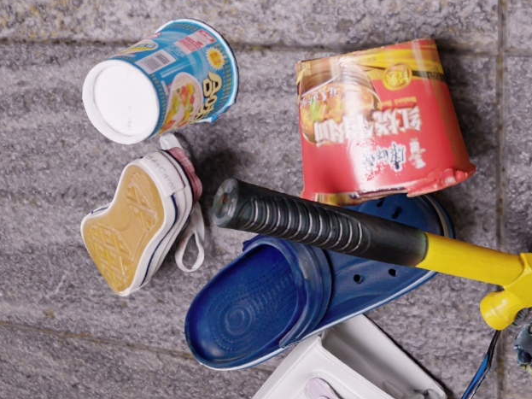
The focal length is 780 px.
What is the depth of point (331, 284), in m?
0.602
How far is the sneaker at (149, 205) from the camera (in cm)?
72.9
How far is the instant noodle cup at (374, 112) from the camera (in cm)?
60.5
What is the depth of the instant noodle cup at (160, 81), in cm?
66.8
